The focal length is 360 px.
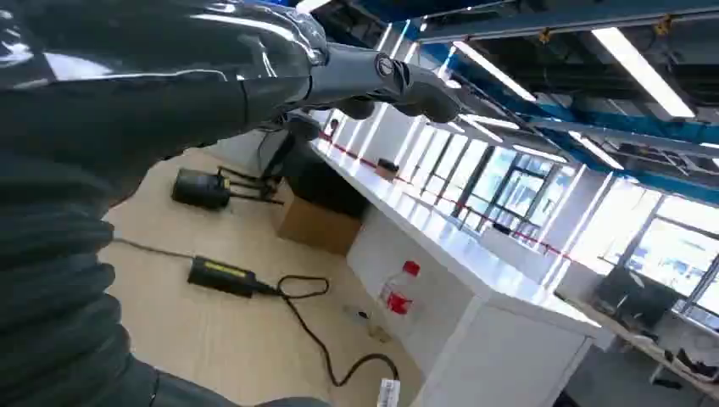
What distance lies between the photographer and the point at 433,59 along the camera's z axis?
4280 millimetres
